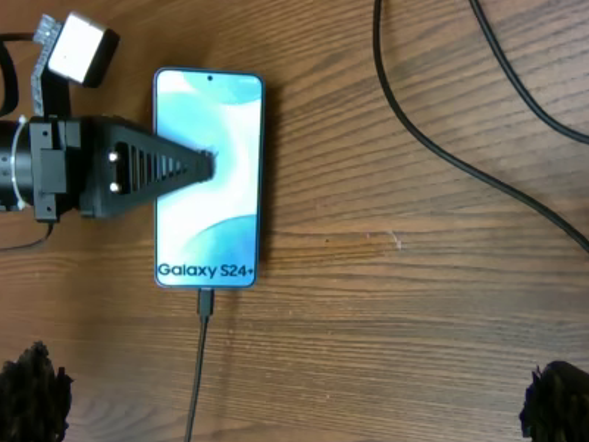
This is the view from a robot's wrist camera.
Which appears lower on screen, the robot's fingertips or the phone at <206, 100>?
The robot's fingertips.

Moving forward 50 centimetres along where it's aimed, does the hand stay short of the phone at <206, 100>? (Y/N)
N.

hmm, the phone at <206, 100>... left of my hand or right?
left

